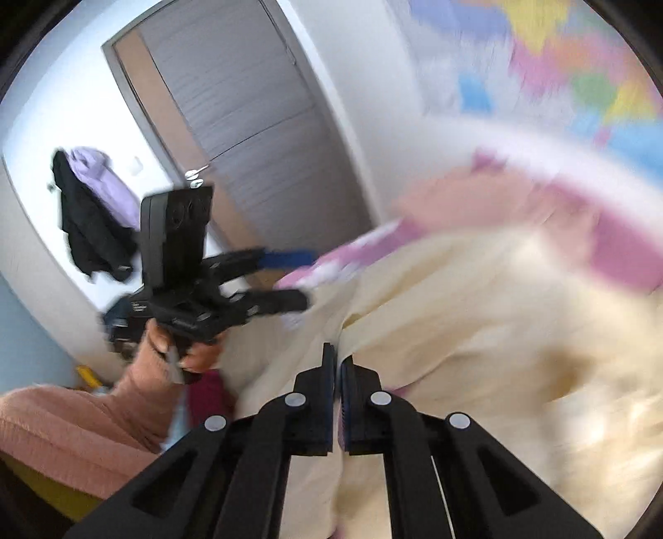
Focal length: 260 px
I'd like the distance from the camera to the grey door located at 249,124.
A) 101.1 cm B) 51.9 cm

A

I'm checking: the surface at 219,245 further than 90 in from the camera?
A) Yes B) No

B

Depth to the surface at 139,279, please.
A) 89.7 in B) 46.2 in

B

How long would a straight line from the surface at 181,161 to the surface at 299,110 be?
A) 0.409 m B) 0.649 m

B

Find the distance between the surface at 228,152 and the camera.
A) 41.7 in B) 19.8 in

A

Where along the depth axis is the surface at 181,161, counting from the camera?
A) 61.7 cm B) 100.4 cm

B

